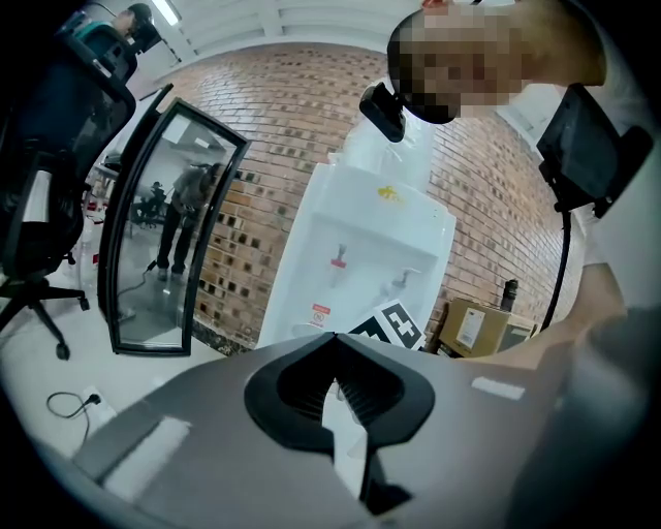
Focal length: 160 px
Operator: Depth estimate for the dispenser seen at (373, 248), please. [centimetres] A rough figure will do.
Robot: 25 cm
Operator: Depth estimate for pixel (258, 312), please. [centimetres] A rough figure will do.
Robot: 67 cm
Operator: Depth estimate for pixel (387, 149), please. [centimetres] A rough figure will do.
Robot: 31 cm
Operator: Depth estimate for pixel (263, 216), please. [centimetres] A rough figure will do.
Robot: 66 cm
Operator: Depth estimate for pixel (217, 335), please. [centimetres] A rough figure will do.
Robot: 67 cm
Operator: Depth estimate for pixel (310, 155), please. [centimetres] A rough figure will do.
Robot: 65 cm
